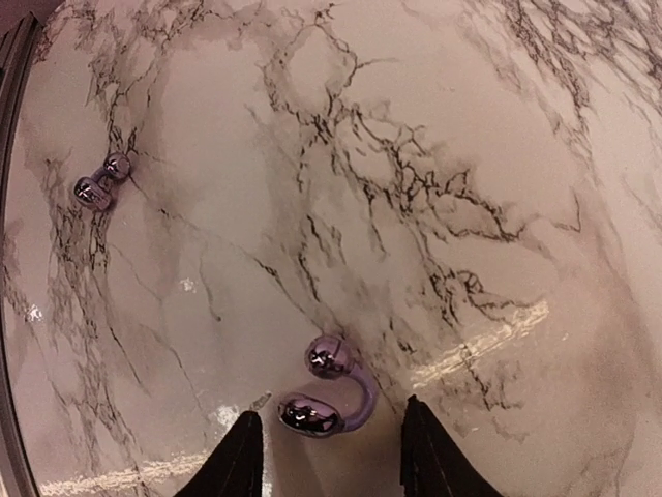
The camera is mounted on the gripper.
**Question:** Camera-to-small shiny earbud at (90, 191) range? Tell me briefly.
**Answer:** 127 mm.

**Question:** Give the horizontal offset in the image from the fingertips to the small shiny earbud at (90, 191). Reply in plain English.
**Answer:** For the small shiny earbud at (90, 191): 98 mm to the left.

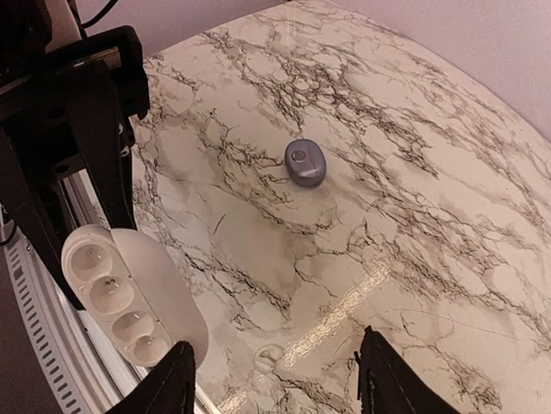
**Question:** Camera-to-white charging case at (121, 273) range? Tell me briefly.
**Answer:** 92 mm.

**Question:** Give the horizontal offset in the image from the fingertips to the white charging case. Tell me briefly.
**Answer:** For the white charging case: 52 mm to the left.

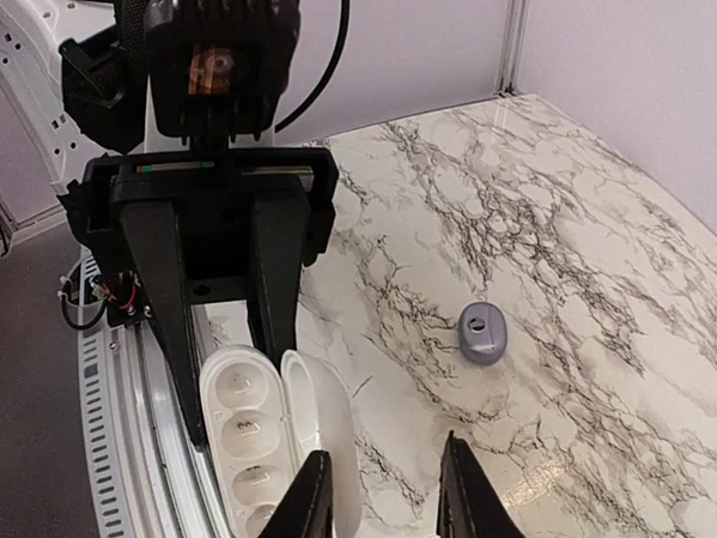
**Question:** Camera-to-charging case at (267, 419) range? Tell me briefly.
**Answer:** 104 mm.

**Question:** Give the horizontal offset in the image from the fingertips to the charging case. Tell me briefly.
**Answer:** For the charging case: 30 mm to the left.

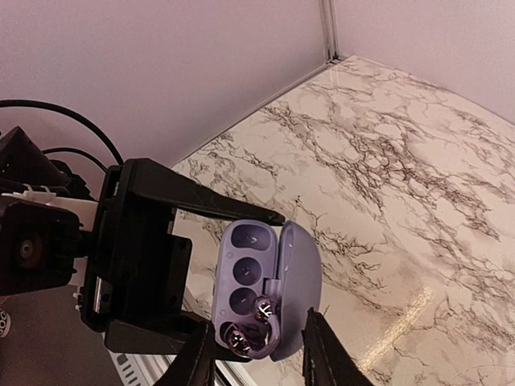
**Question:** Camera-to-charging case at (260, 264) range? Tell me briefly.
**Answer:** 125 mm.

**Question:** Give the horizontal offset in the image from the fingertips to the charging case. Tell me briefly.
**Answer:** For the charging case: 3 mm to the right.

